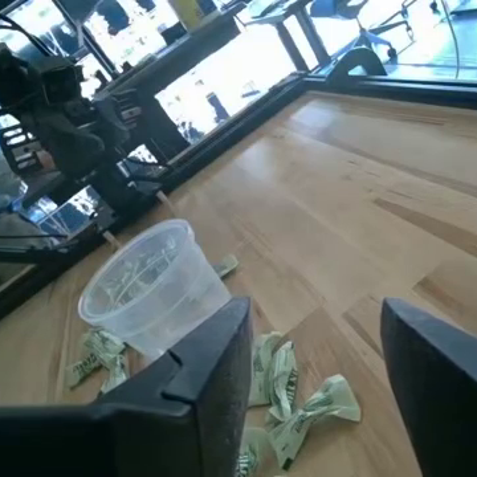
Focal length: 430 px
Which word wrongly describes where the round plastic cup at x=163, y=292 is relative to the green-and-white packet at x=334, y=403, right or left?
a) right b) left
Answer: a) right
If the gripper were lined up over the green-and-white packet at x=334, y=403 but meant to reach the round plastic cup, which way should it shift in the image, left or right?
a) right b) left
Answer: b) left
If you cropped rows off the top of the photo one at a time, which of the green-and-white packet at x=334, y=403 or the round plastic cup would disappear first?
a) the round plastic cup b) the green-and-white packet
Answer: a) the round plastic cup
